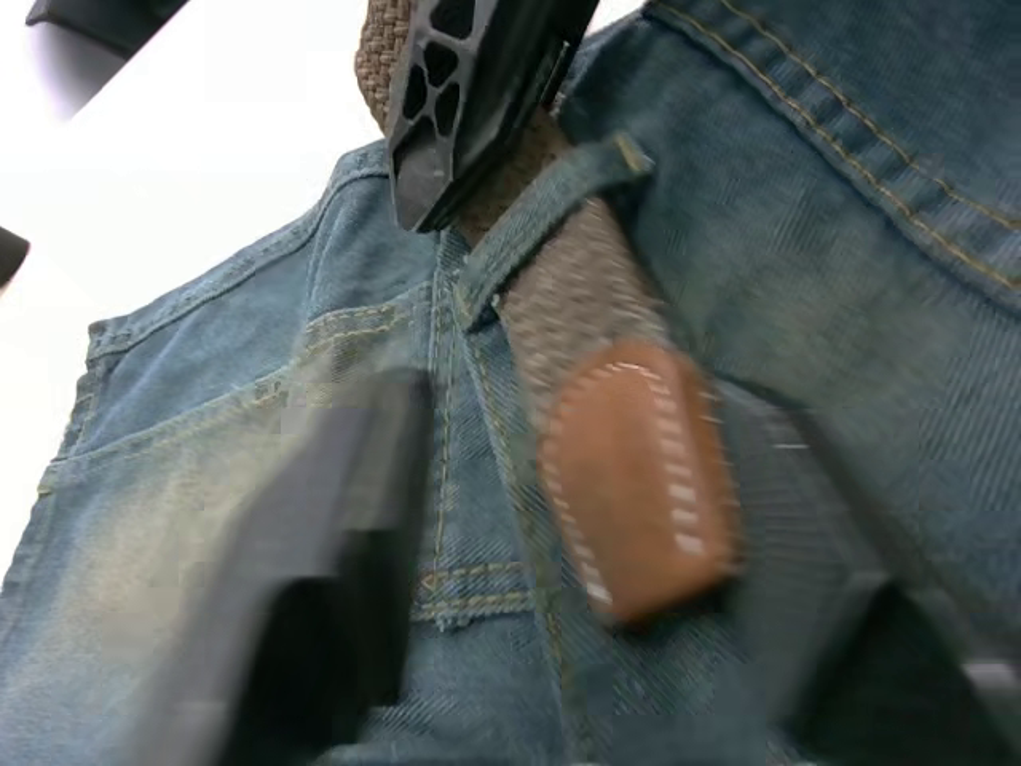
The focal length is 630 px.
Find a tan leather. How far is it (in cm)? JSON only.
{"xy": [632, 469], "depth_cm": 9.0}
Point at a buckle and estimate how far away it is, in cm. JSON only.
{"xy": [484, 63], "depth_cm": 12.7}
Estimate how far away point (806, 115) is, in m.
0.117
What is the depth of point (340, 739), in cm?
6.4
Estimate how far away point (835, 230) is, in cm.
10.8
